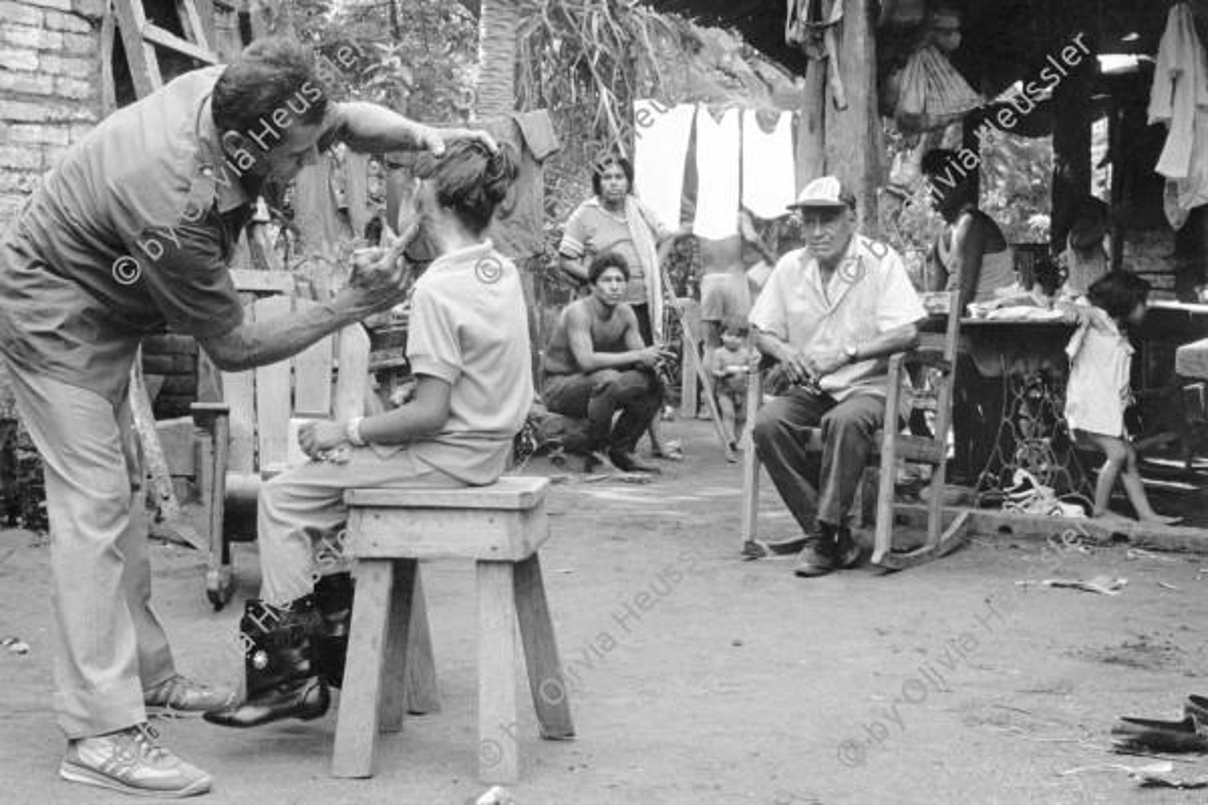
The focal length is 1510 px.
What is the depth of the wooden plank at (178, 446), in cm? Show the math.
Opposite edges: (175, 418), (183, 477)
Physical size ≈ 32.1 cm
Size in the image = √((183 − 175)² + (477 − 418)²) = 60 px
Depth = focal length × physical size / size in the image = 1510 × 32.1 / 60 = 807.9 cm
